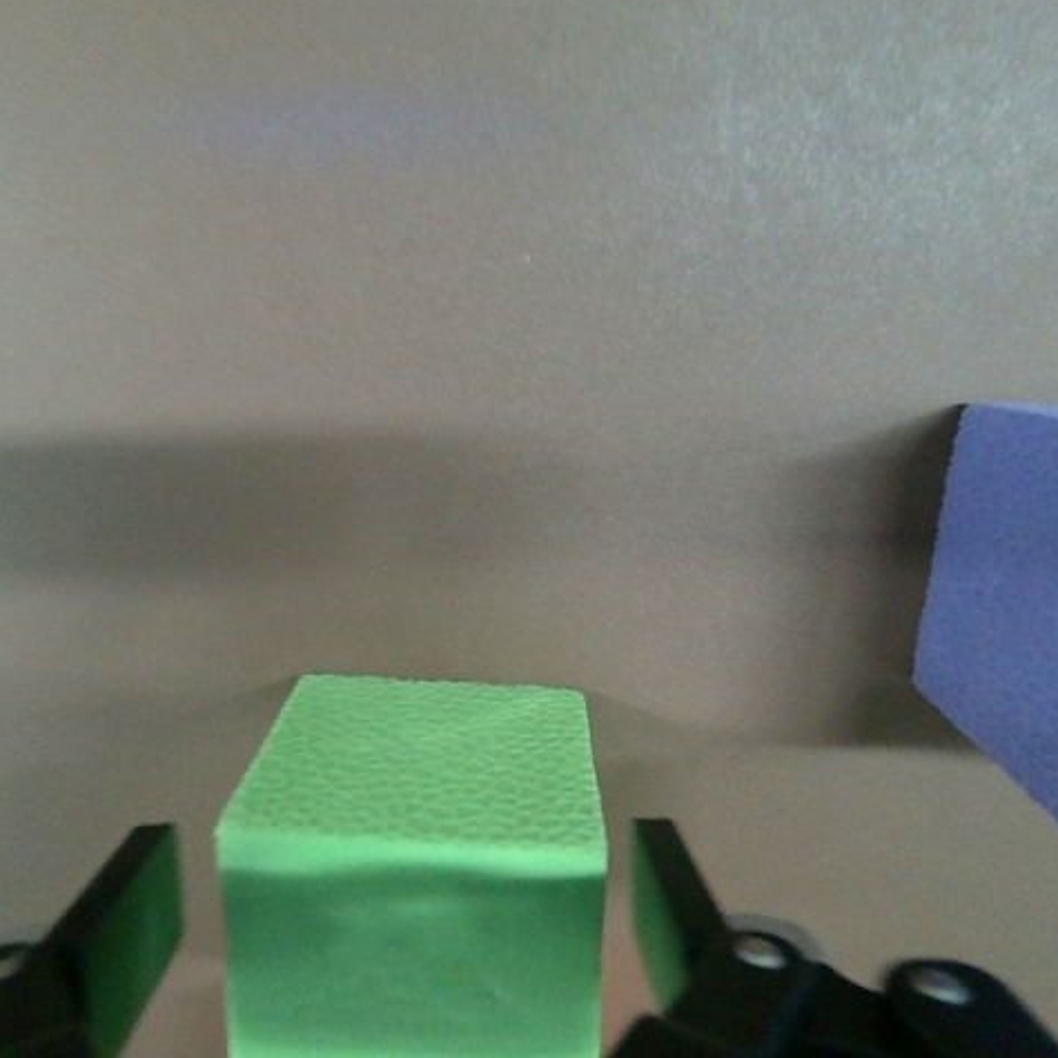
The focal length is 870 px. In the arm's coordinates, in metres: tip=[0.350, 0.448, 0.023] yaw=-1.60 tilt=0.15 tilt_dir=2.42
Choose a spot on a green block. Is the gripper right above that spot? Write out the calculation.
Green block: pixel (410, 845)
Going straight down, the gripper lands at: (407, 840)
Error right in the picture ≈ 0.005 m
Error up in the picture ≈ 0.021 m
Picture right, in the arm's axes = (cos(yaw), sin(yaw)) = (cos(-1.60), sin(-1.60)) = (-0.029, -1.000)
Picture up, in the arm's axes = (-sin(yaw), cos(yaw)) = (1.000, -0.029)
Move = error right × picture right + error up × picture up = 0.005 × (-0.029, -1.000) + 0.021 × (1.000, -0.029) = (0.021, -0.006) m
New position = tip + move = (0.350, 0.448) + (0.021, -0.006) = (0.371, 0.442) m
Distance to move = √(0.021² + (-0.006)²) = 0.022 m
Lined up (within 0.02 m)? 0.022 ≥ 0.02, so no
